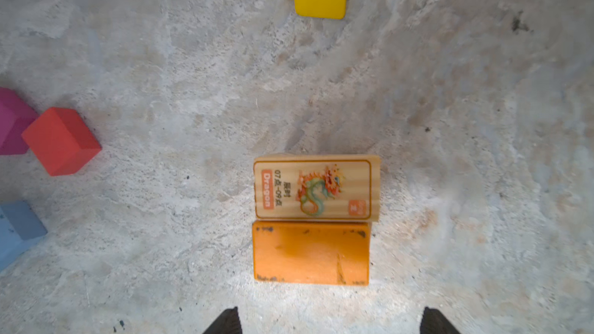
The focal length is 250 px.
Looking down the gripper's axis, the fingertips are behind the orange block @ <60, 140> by 9.4 cm.
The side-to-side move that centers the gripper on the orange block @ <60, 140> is 16.7 cm left.
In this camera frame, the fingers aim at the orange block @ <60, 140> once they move up.
